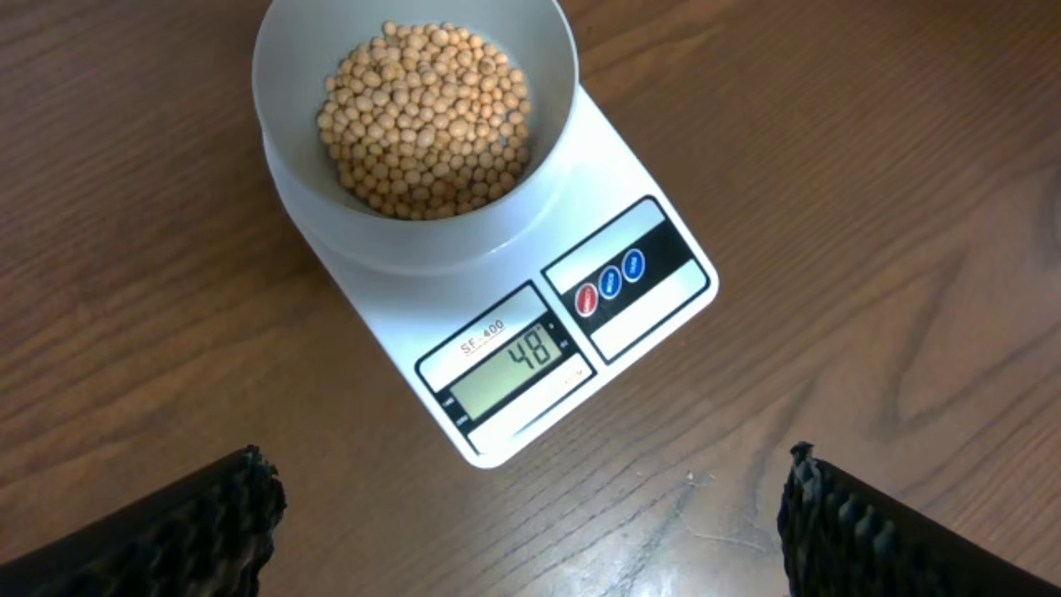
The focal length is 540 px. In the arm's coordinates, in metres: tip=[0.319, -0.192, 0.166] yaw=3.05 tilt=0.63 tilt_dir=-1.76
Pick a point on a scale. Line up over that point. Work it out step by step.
Scale: pixel (514, 330)
Spot straight below the gripper: (506, 430)
Offset right in the picture ≈ 0.003 m
Offset up in the picture ≈ 0.044 m
Picture right, in the arm's axes = (cos(yaw), sin(yaw)) = (cos(3.05), sin(3.05)) = (-0.996, 0.091)
Picture up, in the arm's axes = (-sin(yaw), cos(yaw)) = (-0.091, -0.996)
Move = offset right × picture right + offset up × picture up = 0.003 × (-0.996, 0.091) + 0.044 × (-0.091, -0.996) = (-0.007, -0.044) m
New position = tip + move = (0.319, -0.192) + (-0.007, -0.044) = (0.312, -0.236) m
Length of the move = √((-0.007)² + (-0.044)²) = 0.045 m
Lined up before moving (within 0.02 m)? 0.045 ≥ 0.02, so no
